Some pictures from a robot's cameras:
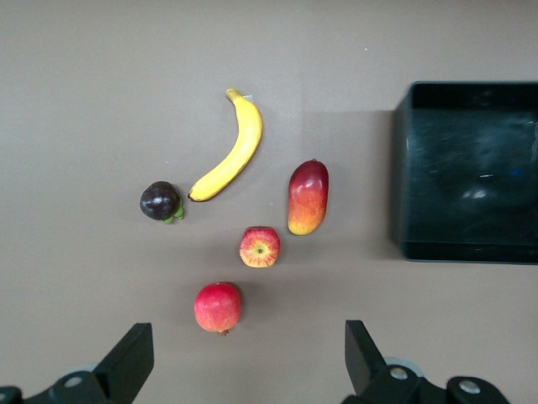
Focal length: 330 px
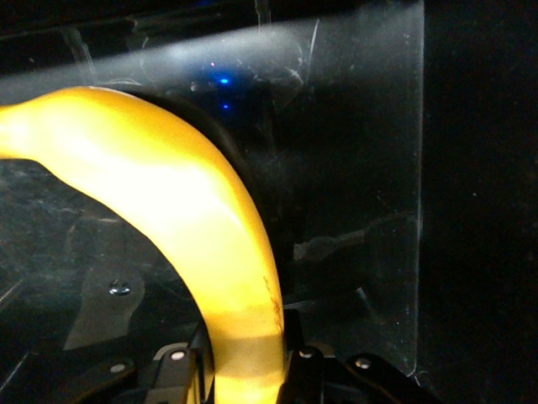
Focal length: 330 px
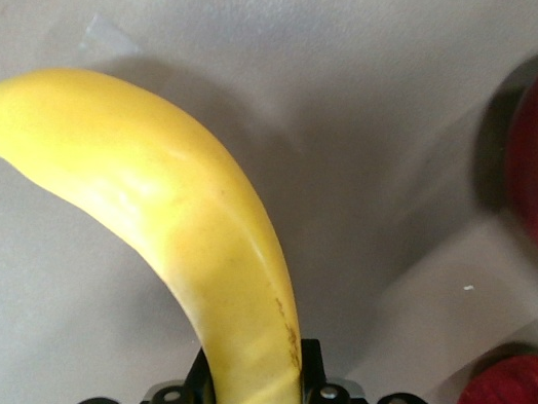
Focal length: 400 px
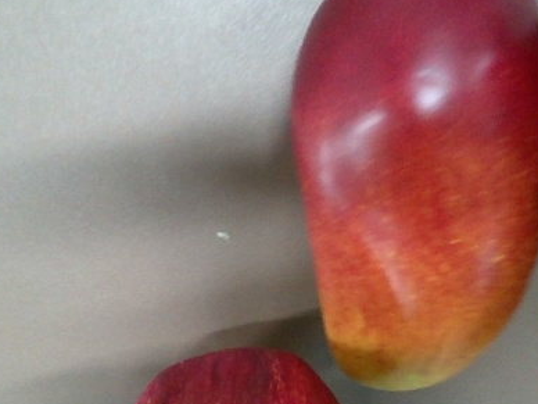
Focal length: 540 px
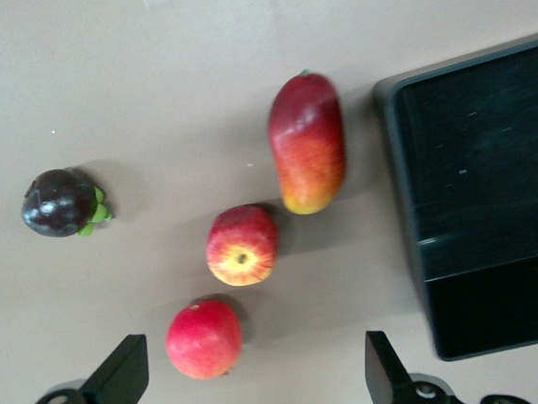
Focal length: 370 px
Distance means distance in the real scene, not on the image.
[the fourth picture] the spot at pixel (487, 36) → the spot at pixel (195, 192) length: 96 millimetres
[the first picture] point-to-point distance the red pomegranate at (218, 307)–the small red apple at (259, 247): 117 millimetres
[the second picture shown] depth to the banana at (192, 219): 97 millimetres
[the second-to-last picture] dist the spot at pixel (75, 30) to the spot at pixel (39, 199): 53 millimetres
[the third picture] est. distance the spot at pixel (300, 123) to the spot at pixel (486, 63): 70 millimetres
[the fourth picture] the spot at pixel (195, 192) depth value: 173 millimetres
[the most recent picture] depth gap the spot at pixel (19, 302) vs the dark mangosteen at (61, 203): 104 millimetres
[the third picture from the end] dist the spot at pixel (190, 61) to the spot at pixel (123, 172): 61 millimetres
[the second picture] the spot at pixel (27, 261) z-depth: 146 millimetres
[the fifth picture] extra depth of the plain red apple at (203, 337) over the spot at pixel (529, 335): 63 millimetres
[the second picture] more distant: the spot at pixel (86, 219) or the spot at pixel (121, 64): the spot at pixel (86, 219)
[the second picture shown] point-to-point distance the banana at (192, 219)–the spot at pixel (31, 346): 139 millimetres
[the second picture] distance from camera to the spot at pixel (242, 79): 123 millimetres
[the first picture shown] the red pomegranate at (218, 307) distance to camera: 510 millimetres
